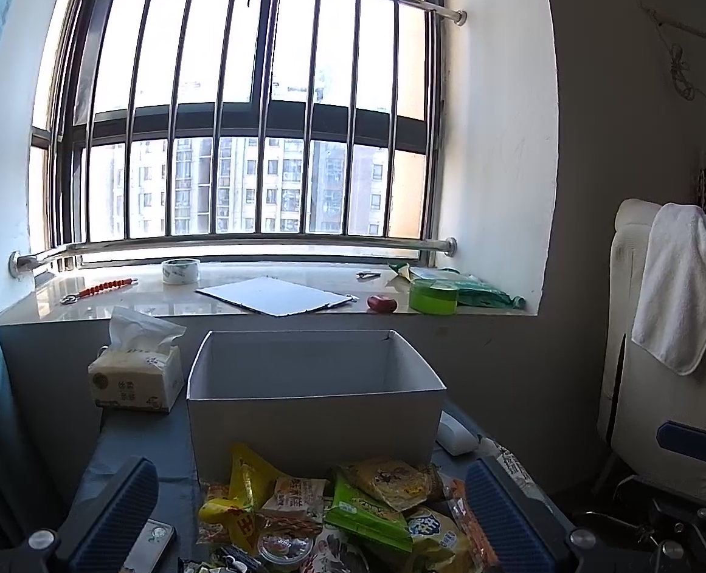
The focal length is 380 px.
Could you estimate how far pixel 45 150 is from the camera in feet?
2.433

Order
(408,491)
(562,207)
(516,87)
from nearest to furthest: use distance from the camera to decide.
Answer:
(408,491), (562,207), (516,87)

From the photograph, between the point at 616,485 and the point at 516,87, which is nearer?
the point at 516,87

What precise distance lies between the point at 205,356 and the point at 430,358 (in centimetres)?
45.7

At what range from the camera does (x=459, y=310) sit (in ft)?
2.512

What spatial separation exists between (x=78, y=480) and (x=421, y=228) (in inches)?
48.47

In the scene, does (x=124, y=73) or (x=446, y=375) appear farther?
(x=124, y=73)

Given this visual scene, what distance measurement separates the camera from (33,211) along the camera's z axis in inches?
27.77

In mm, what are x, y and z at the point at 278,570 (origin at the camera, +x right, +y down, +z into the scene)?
(-55, 223, 230)

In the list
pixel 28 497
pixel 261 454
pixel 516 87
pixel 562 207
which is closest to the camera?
pixel 261 454

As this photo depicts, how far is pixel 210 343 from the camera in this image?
51.6 centimetres

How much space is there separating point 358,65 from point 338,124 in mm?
209

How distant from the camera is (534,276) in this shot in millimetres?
843

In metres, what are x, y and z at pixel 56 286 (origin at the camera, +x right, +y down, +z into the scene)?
(-0.755, -0.036, 0.746)

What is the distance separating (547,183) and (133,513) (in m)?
0.940

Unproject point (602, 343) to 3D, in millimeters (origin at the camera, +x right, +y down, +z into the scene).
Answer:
(733, 128, 909)

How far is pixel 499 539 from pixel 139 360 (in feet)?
1.778

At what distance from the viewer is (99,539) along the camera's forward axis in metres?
0.054

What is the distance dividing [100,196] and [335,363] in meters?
0.861

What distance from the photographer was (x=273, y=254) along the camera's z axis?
3.821 feet

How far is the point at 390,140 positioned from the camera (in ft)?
3.534

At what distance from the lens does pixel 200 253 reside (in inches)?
41.59

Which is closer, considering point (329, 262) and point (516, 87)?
point (516, 87)
